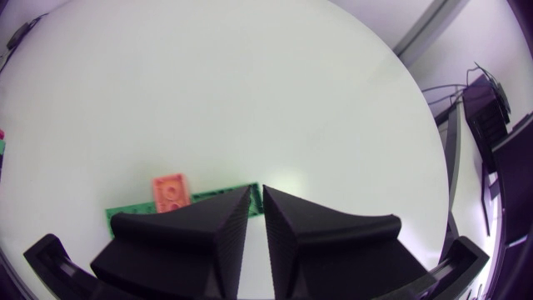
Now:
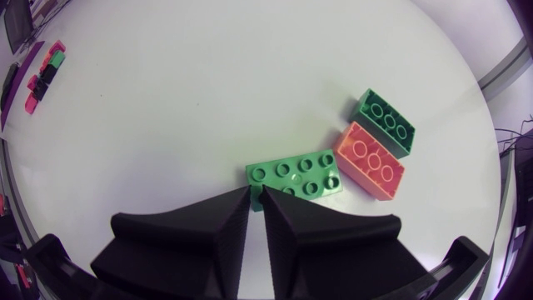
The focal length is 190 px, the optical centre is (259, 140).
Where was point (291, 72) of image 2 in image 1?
[116, 140]
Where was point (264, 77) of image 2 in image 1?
[100, 150]
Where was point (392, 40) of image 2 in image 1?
[236, 52]
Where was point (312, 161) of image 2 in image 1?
hidden
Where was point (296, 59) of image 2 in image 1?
[121, 125]
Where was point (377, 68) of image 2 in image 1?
[199, 101]
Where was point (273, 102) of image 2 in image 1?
[106, 171]
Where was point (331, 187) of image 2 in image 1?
hidden
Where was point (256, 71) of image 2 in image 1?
[96, 146]
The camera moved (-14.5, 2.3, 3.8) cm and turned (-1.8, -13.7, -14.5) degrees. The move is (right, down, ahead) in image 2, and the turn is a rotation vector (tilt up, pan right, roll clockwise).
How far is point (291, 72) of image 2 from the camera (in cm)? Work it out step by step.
Same point in image 1: (116, 140)
Lens distortion: too large to triangulate
Depth ≈ 17.1 cm
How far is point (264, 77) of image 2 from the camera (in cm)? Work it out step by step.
Same point in image 1: (100, 150)
Lens distortion: too large to triangulate
Depth ≈ 16.8 cm
